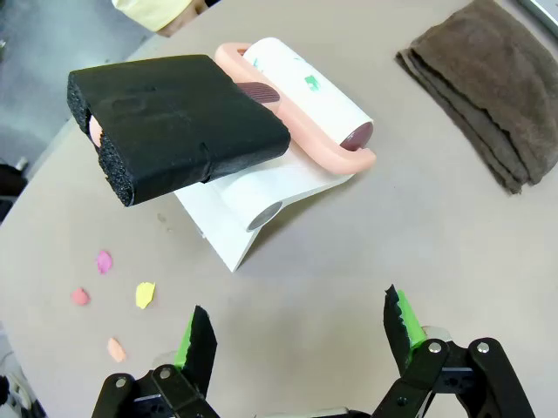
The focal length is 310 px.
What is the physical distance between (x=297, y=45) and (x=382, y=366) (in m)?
0.289

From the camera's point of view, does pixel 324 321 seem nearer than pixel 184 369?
No

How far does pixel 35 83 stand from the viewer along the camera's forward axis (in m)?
0.779

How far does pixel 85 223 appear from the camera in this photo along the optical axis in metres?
0.270

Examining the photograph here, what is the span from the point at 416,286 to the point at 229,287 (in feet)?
0.481

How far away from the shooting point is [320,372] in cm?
22.8

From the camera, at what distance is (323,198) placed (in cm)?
24.3

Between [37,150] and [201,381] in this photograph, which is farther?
[37,150]

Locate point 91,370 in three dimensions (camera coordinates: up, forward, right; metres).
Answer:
(-0.147, 0.254, -0.197)

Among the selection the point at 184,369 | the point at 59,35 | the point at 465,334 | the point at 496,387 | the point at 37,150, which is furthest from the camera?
the point at 37,150

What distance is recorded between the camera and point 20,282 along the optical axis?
0.278 metres

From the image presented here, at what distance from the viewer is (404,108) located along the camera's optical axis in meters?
0.242

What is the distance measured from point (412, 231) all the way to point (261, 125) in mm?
150

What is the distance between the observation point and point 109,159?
0.100 metres

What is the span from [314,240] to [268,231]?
3.7cm

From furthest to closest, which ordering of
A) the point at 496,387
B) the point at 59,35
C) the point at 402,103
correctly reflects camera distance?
the point at 59,35 > the point at 402,103 > the point at 496,387

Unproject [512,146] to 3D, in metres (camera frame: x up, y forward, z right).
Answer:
(0.069, 0.219, 0.198)

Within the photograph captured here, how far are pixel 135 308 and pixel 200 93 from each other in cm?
20.3

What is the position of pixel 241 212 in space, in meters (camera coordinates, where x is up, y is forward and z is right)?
(0.006, 0.156, -0.022)

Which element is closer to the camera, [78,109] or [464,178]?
[78,109]

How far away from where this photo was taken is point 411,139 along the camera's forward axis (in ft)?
0.782

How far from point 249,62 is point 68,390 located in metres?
0.370

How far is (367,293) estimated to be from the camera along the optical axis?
9.06 inches
